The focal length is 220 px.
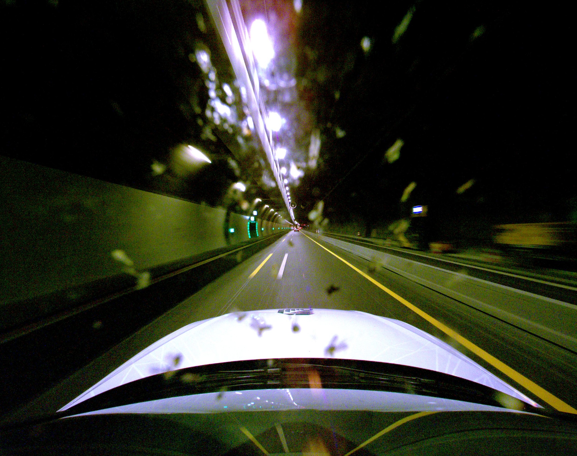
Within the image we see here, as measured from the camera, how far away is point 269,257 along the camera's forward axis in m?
10.8

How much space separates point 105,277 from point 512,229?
47.2ft

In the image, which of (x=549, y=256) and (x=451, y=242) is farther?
(x=451, y=242)

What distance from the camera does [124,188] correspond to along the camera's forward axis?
747 cm

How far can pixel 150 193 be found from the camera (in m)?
8.80

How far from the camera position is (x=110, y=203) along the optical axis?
23.3ft

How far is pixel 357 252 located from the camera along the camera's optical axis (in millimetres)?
11436

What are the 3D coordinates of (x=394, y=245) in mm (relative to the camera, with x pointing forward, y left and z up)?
(16788, -7947, -1463)

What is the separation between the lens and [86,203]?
626 cm

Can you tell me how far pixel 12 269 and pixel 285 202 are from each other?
94.0 feet

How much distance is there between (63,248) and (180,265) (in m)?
3.51

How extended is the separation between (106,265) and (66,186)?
98.7 inches

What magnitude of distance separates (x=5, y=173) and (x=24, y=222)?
108cm

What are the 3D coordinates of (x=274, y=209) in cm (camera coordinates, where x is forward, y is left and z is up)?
(4602, 377, 365)

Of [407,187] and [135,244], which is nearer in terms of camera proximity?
[135,244]

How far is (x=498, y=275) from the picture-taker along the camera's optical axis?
6.47 metres

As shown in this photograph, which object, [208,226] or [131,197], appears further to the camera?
[208,226]

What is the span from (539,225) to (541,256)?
1046 millimetres

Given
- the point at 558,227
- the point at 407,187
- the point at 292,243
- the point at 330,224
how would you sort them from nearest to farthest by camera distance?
the point at 558,227
the point at 407,187
the point at 292,243
the point at 330,224

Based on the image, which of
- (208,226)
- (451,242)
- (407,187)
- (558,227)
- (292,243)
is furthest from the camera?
(292,243)

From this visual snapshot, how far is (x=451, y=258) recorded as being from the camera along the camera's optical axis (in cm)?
991

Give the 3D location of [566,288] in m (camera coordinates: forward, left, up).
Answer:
(5.10, -6.48, -1.44)

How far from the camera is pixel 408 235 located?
14.6 metres
